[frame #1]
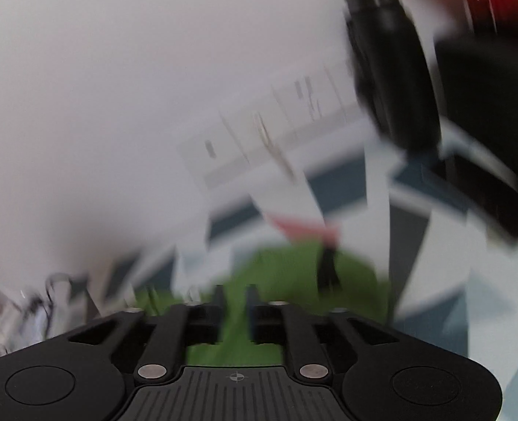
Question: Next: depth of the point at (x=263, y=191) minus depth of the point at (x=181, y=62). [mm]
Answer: 120 mm

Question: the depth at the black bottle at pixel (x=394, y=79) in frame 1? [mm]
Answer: 282 mm

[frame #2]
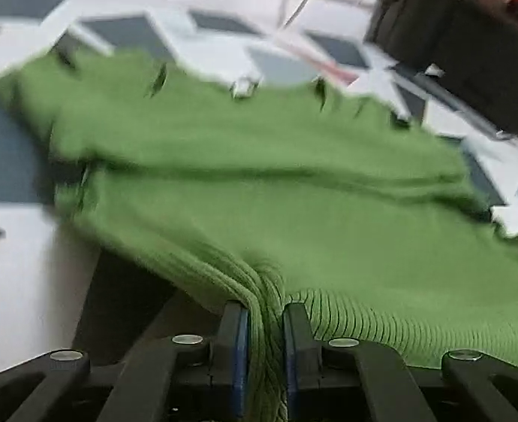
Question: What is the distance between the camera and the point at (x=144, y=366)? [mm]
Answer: 92 mm

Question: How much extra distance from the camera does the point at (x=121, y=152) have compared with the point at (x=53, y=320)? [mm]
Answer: 44 mm

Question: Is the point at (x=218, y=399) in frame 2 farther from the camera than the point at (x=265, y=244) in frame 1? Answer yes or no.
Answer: No

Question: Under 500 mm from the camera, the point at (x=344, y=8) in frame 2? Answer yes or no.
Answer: No

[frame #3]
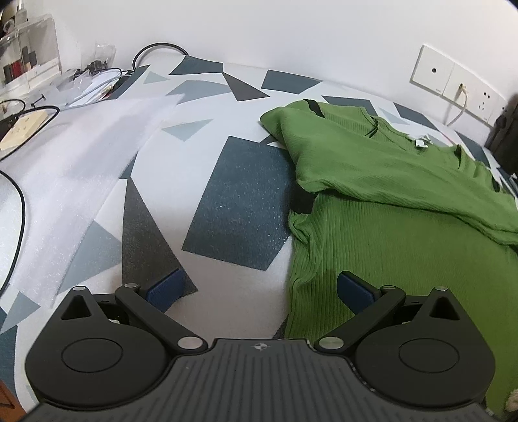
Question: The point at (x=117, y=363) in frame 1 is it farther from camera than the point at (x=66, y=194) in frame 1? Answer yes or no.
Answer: No

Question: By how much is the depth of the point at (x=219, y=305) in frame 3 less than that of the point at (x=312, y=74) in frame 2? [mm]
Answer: 535 mm

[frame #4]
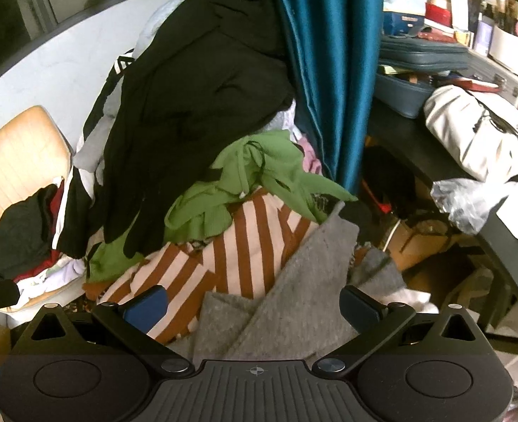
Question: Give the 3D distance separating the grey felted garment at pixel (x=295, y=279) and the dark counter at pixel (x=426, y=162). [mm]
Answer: 293 mm

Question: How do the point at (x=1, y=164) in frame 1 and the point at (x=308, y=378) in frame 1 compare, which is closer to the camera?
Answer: The point at (x=308, y=378) in frame 1

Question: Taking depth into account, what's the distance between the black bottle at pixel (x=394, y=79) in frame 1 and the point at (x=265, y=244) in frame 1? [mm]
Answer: 273 mm

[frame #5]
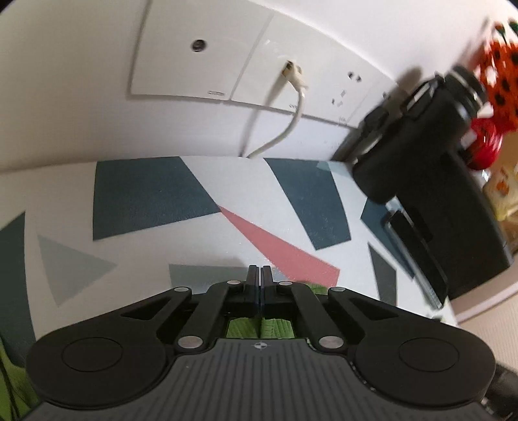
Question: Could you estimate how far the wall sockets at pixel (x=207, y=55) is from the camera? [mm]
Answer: 152 mm

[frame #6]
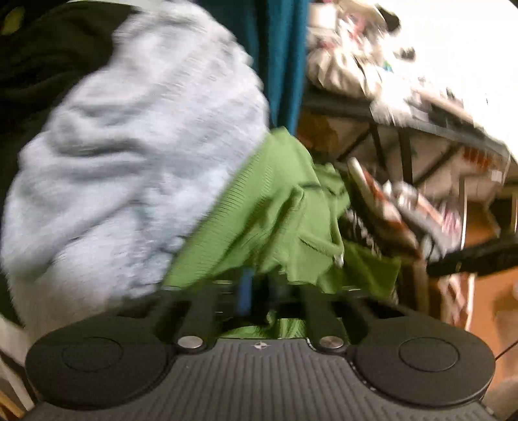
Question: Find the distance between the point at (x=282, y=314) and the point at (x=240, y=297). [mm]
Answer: 20 mm

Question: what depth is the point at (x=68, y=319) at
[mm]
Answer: 111 mm

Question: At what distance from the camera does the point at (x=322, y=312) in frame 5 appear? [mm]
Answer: 76 mm

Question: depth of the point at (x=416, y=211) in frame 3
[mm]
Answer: 214 mm

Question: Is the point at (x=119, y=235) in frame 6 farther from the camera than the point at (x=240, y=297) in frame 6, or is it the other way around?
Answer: The point at (x=119, y=235) in frame 6

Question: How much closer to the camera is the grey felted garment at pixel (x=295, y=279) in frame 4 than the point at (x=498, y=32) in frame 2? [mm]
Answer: 458 mm

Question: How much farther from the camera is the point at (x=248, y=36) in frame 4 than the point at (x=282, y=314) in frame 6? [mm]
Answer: 242 mm

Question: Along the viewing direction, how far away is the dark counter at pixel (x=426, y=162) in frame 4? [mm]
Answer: 380 mm

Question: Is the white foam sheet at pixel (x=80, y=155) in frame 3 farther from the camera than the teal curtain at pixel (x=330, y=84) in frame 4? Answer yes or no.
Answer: No

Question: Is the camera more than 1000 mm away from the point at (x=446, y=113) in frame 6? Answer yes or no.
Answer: No

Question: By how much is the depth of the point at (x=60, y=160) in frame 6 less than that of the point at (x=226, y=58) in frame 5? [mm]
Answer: 49 mm

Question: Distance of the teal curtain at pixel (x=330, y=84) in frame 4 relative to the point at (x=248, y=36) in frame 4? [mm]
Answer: 155 mm

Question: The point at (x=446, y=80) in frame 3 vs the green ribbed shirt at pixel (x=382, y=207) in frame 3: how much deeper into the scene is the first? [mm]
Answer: 131 mm

